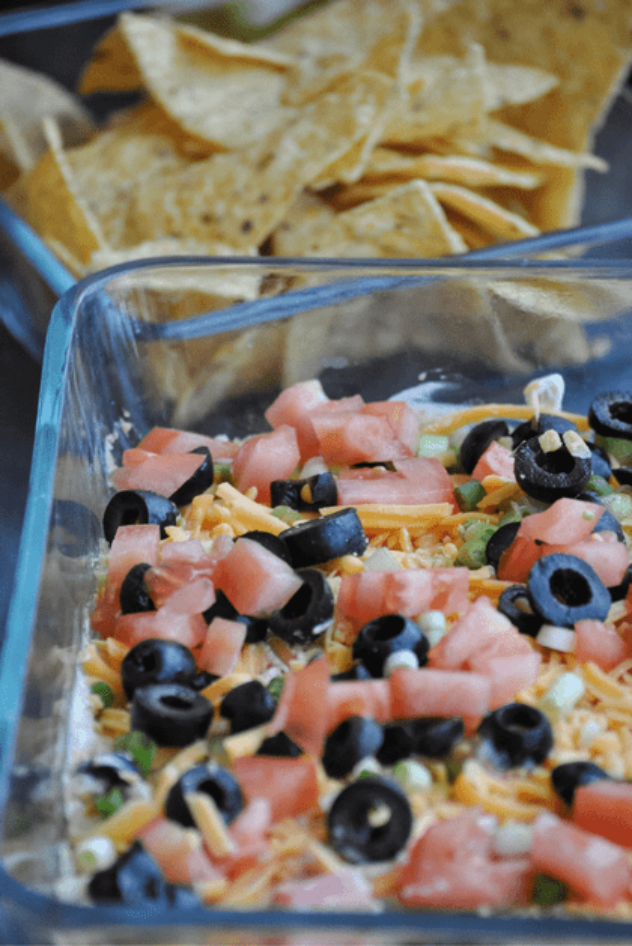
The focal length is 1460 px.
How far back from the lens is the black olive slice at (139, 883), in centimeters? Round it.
Looks like 22 cm.
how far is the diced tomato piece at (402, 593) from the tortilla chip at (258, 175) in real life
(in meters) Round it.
The distance is about 0.17 m.
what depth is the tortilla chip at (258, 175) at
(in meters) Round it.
Its depth is about 0.40 m.
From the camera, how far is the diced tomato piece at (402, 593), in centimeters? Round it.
Roughly 26 cm from the viewpoint.
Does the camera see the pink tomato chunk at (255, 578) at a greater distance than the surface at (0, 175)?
No.
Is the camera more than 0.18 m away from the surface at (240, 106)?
Yes.
